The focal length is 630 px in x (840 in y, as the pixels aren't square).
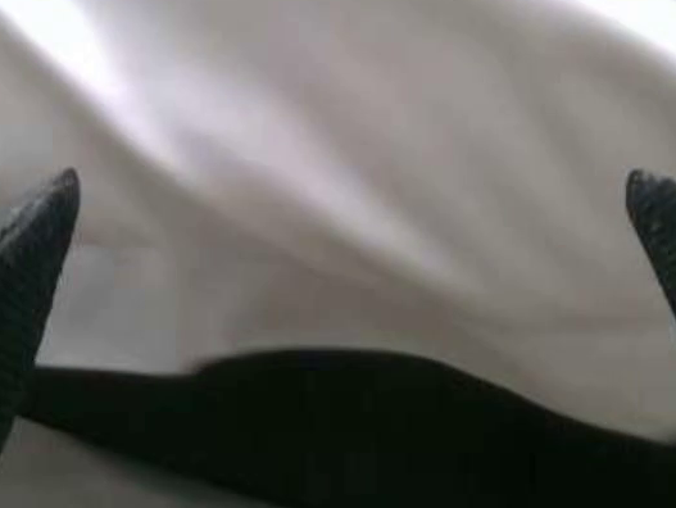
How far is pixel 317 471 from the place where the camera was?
0.302 m

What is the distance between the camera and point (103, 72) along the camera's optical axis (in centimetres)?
21.2

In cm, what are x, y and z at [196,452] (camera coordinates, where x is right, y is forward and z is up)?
(-7.4, 32.6, -7.6)

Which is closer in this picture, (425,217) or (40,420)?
(425,217)

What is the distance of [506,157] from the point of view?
18.1 centimetres

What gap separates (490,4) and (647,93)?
46mm

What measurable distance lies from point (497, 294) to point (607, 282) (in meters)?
0.032

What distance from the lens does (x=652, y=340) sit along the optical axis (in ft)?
0.658

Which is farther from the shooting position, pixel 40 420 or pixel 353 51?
pixel 40 420

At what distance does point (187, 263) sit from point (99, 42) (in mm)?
67

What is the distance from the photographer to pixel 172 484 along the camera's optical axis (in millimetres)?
345

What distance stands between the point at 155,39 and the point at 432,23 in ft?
0.308

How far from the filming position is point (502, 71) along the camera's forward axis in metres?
0.174

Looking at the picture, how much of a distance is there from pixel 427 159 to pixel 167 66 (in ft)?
0.297

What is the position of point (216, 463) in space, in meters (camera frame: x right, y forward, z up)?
(-0.063, 0.324, -0.080)

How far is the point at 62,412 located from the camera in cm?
35.5

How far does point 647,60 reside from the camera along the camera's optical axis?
0.171 metres

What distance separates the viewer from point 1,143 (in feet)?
0.751

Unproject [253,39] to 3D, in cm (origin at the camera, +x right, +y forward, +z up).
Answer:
(-2.7, 19.5, 5.2)

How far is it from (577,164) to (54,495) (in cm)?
34.8
